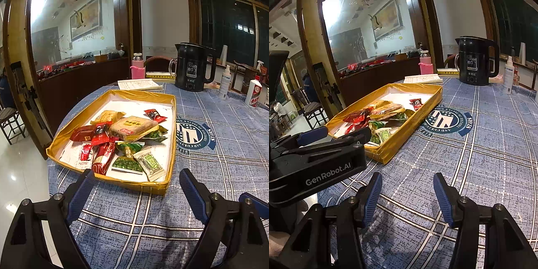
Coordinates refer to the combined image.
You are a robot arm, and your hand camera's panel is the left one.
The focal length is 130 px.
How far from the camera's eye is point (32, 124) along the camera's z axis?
1.023 m

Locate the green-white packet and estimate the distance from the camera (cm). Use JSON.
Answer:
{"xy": [152, 164], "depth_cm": 20.1}

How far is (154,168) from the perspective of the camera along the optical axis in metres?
0.199

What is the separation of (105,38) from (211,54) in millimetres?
1435

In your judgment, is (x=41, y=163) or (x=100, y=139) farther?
(x=41, y=163)

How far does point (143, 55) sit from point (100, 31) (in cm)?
87.6

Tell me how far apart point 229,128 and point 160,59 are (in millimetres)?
1673

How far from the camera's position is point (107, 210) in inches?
6.27

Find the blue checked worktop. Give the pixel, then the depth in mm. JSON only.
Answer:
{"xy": [236, 155], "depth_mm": 227}

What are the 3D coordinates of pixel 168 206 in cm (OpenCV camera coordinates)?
(5.0, 10.6, 16.0)

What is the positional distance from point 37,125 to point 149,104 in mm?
1256

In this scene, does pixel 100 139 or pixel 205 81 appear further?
pixel 205 81

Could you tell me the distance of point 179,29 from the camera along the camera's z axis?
4.111ft

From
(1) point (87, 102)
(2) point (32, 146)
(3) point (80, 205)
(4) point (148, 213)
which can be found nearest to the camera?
(3) point (80, 205)

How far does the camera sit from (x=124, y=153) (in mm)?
222

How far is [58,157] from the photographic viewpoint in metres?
0.230

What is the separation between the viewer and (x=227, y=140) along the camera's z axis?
270mm

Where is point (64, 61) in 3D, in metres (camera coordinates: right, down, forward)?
(-0.786, -0.820, 1.112)

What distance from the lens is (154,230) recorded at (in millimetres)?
134
